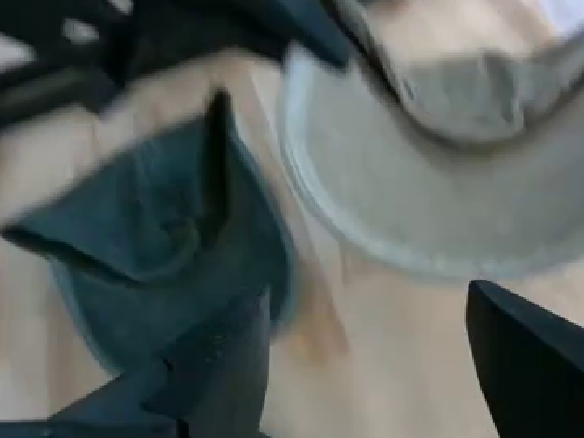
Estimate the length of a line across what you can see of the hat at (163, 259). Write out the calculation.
Real span ≈ 15.8 cm
Edge pixels: (72, 316), (267, 196)
Span in the image = √((267 − 72)² + (316 − 196)²) = 229 px
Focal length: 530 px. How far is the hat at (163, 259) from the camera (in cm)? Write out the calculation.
Distance = focal length × real span / span in the image = 530 × 15.8 / 229 = 36.6 cm
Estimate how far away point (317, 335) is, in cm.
36.6
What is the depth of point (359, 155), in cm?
20.4
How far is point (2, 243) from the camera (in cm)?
45.0
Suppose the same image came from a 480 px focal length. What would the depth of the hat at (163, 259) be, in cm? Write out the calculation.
Distance = focal length × real span / span in the image = 480 × 15.8 / 229 = 33.1 cm
